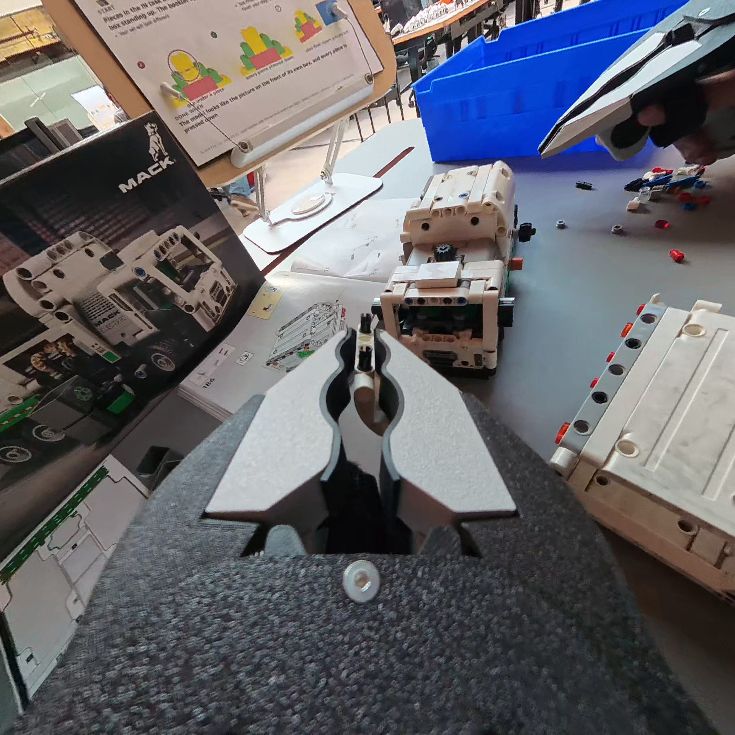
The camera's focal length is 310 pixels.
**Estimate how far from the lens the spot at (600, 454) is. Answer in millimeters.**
Approx. 120 mm.

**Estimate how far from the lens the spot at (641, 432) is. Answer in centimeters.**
Approx. 11.9 cm.

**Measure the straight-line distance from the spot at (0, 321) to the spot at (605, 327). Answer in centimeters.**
Approx. 43.0 cm.

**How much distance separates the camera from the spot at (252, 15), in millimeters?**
Approx. 350 mm.

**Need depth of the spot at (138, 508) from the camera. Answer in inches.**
Approx. 9.5 in.

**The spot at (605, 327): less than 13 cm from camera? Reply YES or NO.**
NO.

